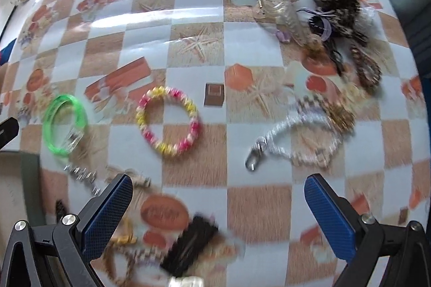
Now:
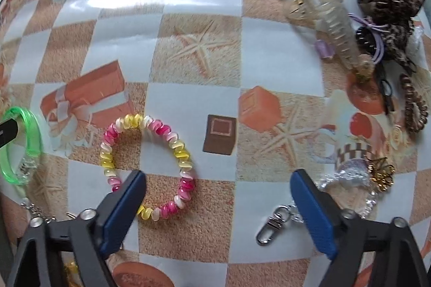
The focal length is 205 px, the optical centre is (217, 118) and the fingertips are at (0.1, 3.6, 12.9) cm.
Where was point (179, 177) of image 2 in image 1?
[189, 123]
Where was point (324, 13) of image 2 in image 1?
[278, 11]
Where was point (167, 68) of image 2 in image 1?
[178, 58]
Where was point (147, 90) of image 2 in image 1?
[166, 73]
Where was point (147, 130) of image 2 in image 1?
[167, 96]
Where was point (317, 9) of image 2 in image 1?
[273, 9]
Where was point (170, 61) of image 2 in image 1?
[179, 54]
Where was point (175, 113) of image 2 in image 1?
[185, 84]
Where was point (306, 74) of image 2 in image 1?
[270, 53]
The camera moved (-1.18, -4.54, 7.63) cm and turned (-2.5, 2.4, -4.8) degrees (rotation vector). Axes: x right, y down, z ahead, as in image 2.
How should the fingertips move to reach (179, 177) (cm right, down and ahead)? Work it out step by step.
In image 1: (189, 123)
Lens distortion: small
Corrected for the turn = (189, 123) rotated by (2.5, -2.4, 4.8) degrees = (180, 111)
Shift in y = 111 - 177 = -66 px
Pixels from centre = 111 - 118 = -7 px
Depth = (focal length * move down - pixels from centre * move ahead) / shift = (205 * (-4.54) - (-7) * 7.63) / (-66) = (-930.7 - (-53.41)) / (-66) = -877.29 / (-66) = 13.3 cm
Right of the camera: about -2.6 cm
Down from the camera: about 4.0 cm
From the fingertips = (right, down, depth) - fingertips = (-2.6, 4.0, 13.3) - (0.1, 3.6, 12.9) = (-2.7, 0.4, 0.4) cm
Between the fingers? maybe
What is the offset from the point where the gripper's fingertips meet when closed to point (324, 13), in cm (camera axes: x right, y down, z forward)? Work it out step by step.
In image 1: (278, 11)
Lens distortion: too large to triangulate
Depth: about 13.6 cm
Right of the camera: about 8.8 cm
Down from the camera: about -8.6 cm
From the fingertips = (right, down, depth) - fingertips = (8.8, -8.6, 13.6) - (0.1, 3.6, 12.9) = (8.7, -12.2, 0.7) cm
Between the fingers? no
